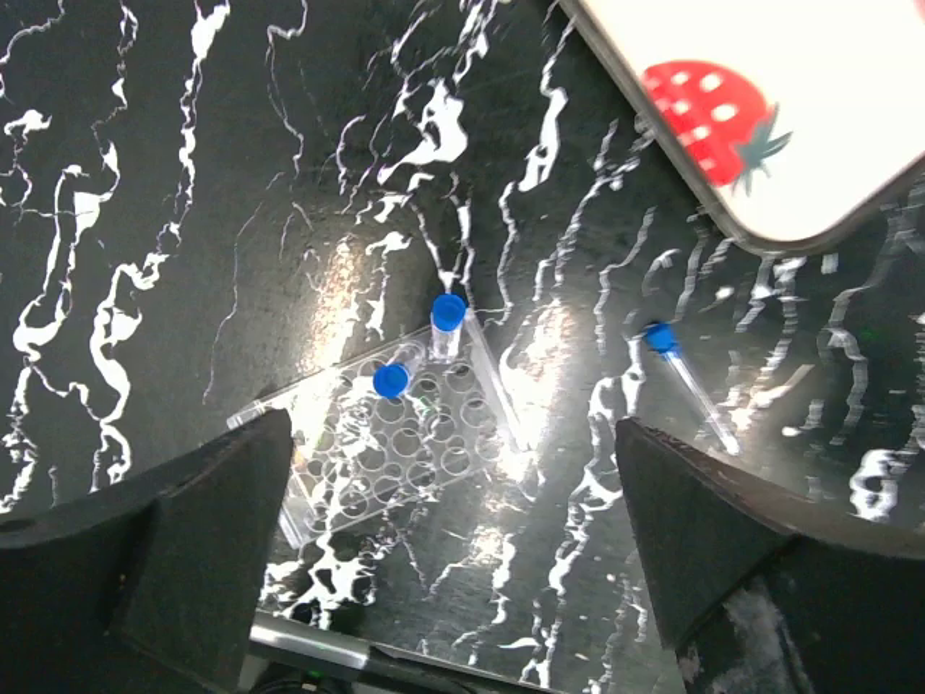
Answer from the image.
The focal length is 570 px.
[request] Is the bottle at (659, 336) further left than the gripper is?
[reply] no
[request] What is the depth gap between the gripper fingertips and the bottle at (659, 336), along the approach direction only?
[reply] 11.7 centimetres
